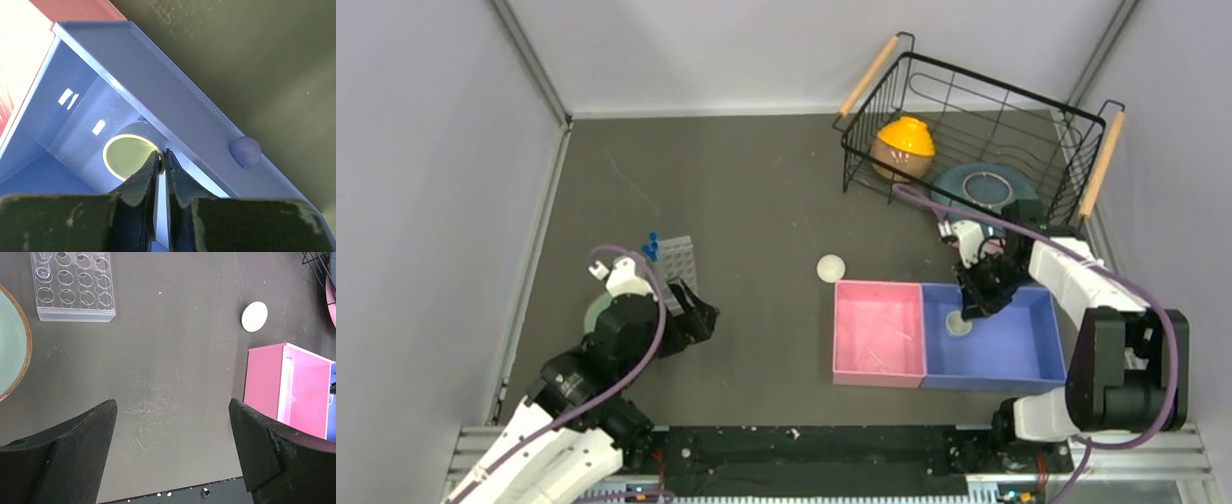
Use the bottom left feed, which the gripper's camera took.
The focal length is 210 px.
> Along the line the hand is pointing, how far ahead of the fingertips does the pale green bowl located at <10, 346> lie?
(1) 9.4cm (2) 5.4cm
2
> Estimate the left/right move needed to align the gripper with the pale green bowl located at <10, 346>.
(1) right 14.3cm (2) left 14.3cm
2
